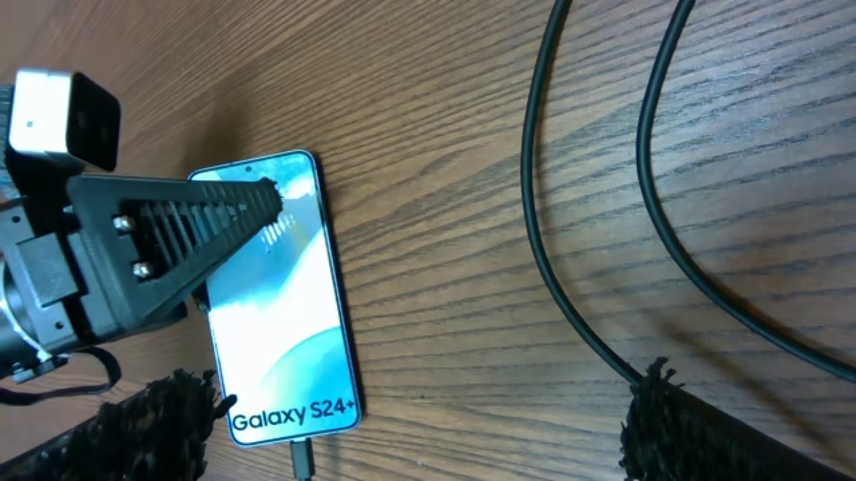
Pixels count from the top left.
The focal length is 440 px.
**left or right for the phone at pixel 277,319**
I'd say left.

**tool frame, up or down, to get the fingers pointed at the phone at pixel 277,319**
You'd move down.

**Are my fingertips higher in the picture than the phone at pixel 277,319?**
No.

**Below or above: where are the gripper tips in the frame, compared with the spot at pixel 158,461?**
The gripper tips appear above the spot at pixel 158,461 in the frame.

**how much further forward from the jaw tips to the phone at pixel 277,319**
Approximately 0.134 meters.

